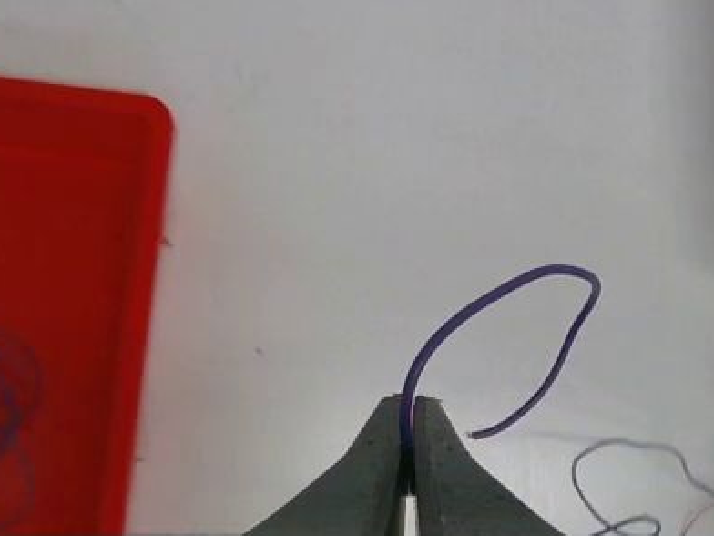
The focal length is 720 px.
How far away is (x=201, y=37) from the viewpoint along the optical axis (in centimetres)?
56.8

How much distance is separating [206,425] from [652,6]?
0.509m

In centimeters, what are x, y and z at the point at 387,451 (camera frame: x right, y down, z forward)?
(0.4, 2.9, 10.8)

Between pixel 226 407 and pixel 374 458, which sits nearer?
pixel 374 458

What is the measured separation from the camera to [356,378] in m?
0.505

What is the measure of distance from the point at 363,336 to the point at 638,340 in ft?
0.701

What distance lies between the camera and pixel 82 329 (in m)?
0.494

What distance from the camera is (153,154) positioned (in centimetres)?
45.4

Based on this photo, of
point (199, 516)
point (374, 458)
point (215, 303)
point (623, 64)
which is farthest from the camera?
point (623, 64)

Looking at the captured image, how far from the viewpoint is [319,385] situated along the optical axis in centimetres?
50.2

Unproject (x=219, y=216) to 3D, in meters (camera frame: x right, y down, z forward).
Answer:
(-0.103, -0.036, 0.530)

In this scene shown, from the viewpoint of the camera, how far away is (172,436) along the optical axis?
0.483 m

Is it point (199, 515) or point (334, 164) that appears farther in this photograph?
point (334, 164)

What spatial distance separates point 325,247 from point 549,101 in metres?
0.222

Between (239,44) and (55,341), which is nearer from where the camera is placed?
(55,341)

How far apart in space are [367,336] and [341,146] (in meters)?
0.148

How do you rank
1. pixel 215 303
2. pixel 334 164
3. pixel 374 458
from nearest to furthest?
pixel 374 458 < pixel 215 303 < pixel 334 164

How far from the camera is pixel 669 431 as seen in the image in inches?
20.16

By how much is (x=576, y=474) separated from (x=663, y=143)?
28.4 centimetres

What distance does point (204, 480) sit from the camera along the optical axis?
18.81 inches

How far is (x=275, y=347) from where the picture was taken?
0.507 m

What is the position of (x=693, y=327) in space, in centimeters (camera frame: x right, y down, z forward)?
(26.1, 4.6, 53.7)

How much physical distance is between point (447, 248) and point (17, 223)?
305 millimetres
